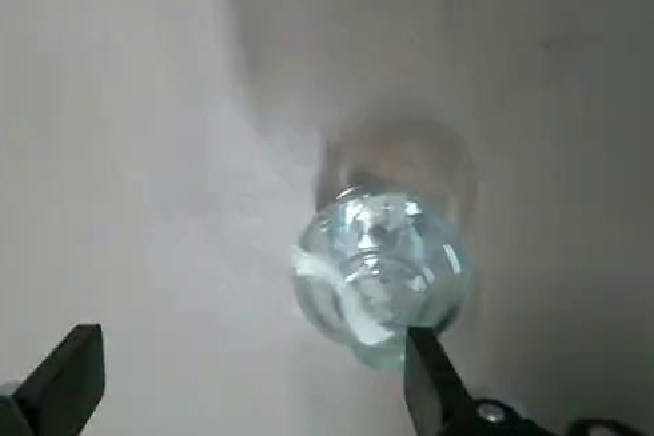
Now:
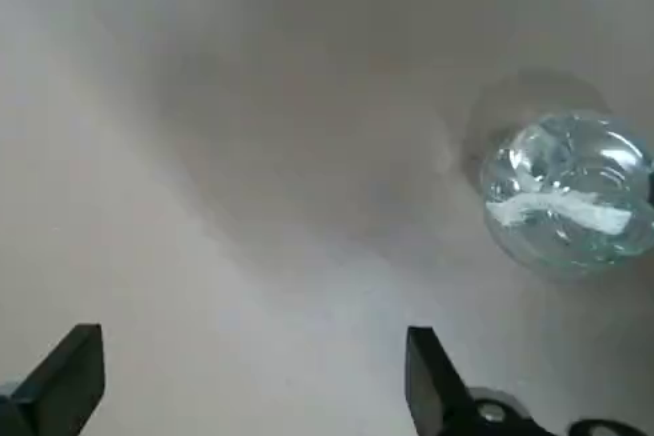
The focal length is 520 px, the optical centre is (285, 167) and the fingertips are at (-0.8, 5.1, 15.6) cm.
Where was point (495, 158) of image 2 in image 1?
[340, 200]
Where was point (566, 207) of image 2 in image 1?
[342, 297]
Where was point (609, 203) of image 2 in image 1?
[383, 314]
